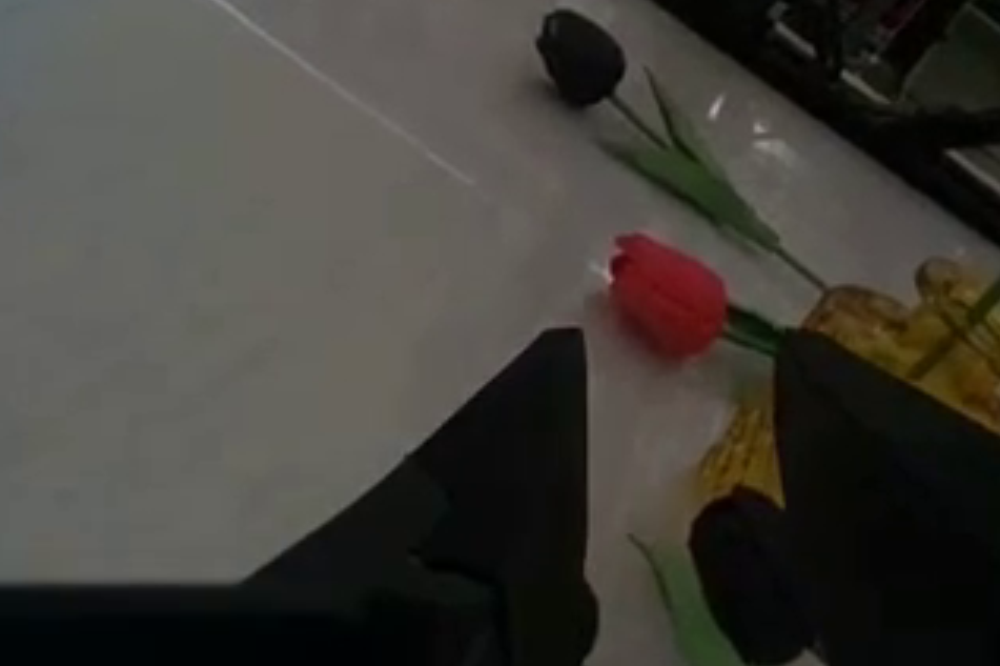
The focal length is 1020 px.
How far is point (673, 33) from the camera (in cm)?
67.9
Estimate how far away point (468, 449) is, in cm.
7.6
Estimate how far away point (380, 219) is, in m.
0.34
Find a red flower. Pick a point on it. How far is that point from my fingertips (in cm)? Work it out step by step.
Where the fingertips would meet: pixel (685, 381), depth ≈ 11.0 cm
Red flower: pixel (670, 301), depth ≈ 36.6 cm
Forward = object depth − fingertip depth = 36.6 − 11.0 = 25.6 cm
Right of the fingertips ≈ 1.8 cm
Down from the fingertips ≈ 1.6 cm
Straight-line distance = √(forward² + right² + down²) = √(25.6² + 1.8² + 1.6²) = 25.7 cm
